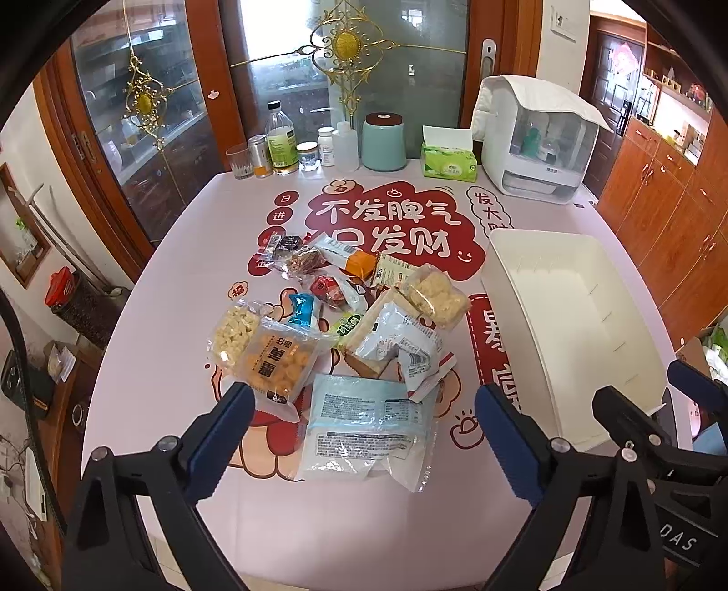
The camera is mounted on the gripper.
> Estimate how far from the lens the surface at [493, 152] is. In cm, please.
52.7 centimetres
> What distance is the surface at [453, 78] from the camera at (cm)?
50.2 centimetres
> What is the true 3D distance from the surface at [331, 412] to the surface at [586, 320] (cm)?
42.6 centimetres
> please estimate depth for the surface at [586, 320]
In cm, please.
35.8 centimetres
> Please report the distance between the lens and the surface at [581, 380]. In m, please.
0.304 metres
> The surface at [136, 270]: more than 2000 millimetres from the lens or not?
nope
